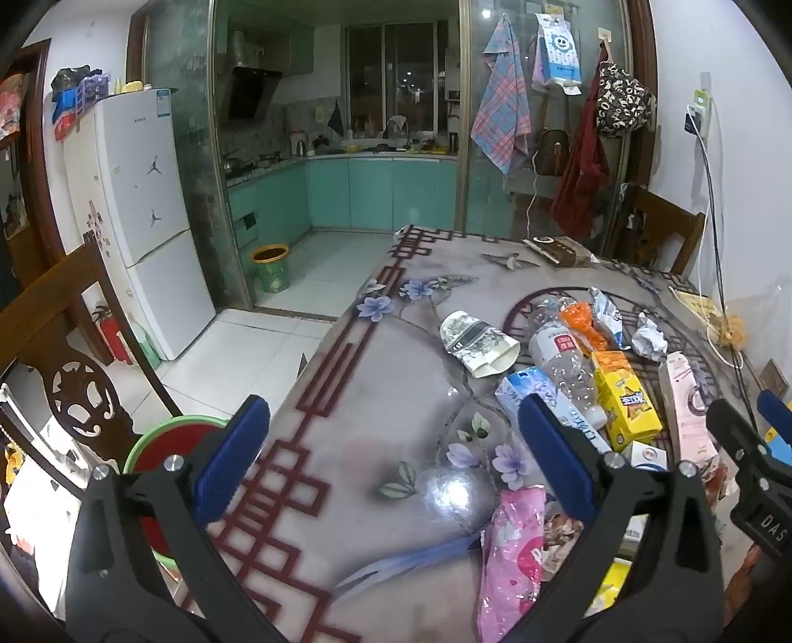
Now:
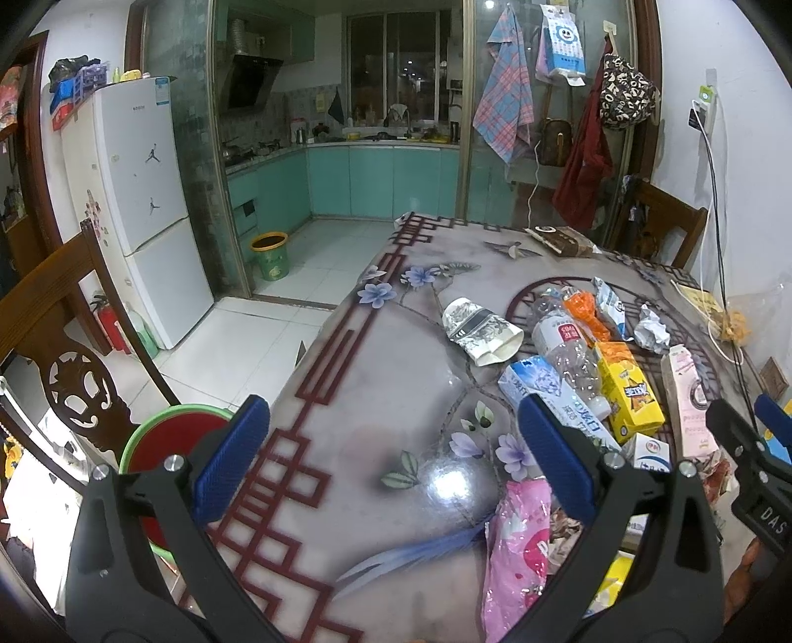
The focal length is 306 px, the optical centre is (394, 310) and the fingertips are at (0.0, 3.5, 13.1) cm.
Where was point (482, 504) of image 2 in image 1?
[479, 512]
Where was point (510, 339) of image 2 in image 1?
[507, 351]
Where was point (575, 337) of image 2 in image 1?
[571, 348]
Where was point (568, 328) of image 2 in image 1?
[563, 338]
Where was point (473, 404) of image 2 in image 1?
[470, 415]
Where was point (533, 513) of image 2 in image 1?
[527, 521]
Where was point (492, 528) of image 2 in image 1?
[488, 537]
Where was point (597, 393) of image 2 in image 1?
[593, 403]
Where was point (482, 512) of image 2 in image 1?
[478, 521]
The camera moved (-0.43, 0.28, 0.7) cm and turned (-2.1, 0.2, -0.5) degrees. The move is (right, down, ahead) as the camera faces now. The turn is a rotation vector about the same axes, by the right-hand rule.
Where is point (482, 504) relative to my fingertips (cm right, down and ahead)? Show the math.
Match in image 1: (479, 512)
Lens distortion: too large to triangulate
Estimated depth ≈ 21.6 cm
Right of the camera ≈ 7.6 cm
Down from the camera ≈ 16.7 cm
From the fingertips = (right, down, depth) - fingertips = (7.6, 16.7, 21.6) - (0.0, 3.5, 13.1) = (7.6, 13.2, 8.5) cm
Would closing now pinch that exact spot? no
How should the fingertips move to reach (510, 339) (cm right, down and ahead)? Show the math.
Match in image 1: (507, 351)
Lens distortion: small
With the camera's turn undone = (507, 351) rotated by (2.1, -0.2, 0.5) degrees = (505, 341)
Parallax in x = 505 - 510 = -5 px, too small to triangulate
Estimated depth ≈ 34.0 cm
Right of the camera ≈ 13.7 cm
Down from the camera ≈ 3.4 cm
From the fingertips = (right, down, depth) - fingertips = (13.7, 3.4, 34.0) - (0.0, 3.5, 13.1) = (13.7, -0.1, 20.9) cm
Would closing now pinch that exact spot? no
